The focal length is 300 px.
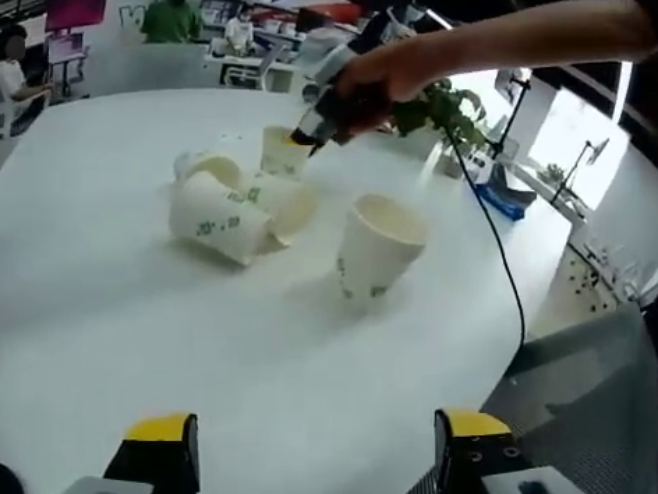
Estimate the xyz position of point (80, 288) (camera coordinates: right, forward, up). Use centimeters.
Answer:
(-22.5, 19.5, -3.0)

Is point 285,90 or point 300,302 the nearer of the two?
point 300,302

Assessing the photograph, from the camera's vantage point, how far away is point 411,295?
13.01 inches

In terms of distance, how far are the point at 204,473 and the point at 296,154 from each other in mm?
358

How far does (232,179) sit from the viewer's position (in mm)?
317

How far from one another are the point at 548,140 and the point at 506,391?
511.2cm

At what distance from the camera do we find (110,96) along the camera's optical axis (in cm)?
67.2

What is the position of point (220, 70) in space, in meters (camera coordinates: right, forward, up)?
(-0.996, 2.341, 1.729)

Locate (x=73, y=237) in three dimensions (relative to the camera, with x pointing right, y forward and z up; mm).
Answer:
(-278, 233, 19)

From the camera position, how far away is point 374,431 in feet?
0.62

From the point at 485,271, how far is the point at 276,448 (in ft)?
1.37

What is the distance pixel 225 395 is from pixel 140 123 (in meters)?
0.62

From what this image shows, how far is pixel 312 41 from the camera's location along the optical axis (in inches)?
12.07

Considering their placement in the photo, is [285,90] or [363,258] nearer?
[363,258]

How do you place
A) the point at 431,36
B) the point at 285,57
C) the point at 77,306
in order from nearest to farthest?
the point at 77,306 → the point at 431,36 → the point at 285,57

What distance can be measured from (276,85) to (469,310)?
311.7cm

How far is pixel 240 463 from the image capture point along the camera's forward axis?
0.14 metres

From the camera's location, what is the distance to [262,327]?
0.772 ft

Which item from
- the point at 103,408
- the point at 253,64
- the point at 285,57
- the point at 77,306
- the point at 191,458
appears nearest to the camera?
the point at 191,458

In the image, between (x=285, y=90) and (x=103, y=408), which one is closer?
(x=103, y=408)

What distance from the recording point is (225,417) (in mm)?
166

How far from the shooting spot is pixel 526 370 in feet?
1.09

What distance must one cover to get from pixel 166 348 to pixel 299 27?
4.29m
